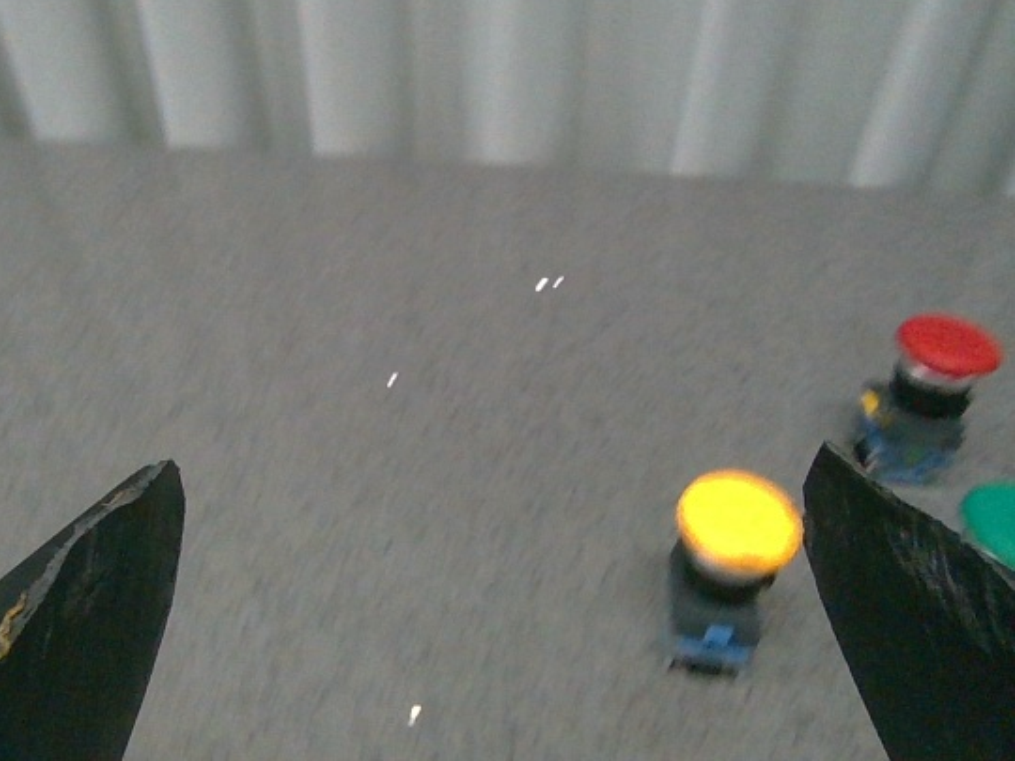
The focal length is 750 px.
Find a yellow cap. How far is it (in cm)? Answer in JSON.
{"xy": [737, 521], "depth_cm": 24.2}
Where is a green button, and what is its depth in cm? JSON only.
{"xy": [987, 508], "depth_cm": 24.1}
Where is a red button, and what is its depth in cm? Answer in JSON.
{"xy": [950, 346], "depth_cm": 30.3}
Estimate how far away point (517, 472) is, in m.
0.358
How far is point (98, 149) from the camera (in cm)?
72.3
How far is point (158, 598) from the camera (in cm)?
9.1
